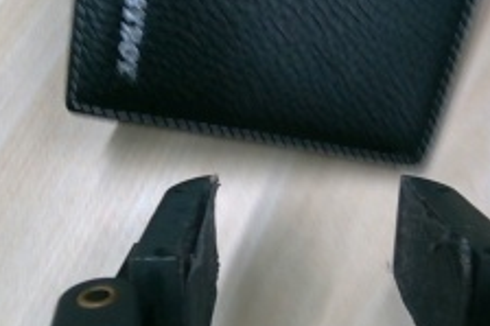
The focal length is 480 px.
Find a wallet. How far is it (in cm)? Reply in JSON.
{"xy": [270, 27], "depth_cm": 12.5}
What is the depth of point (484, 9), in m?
0.162
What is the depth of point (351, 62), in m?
0.130
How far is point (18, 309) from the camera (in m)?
0.128
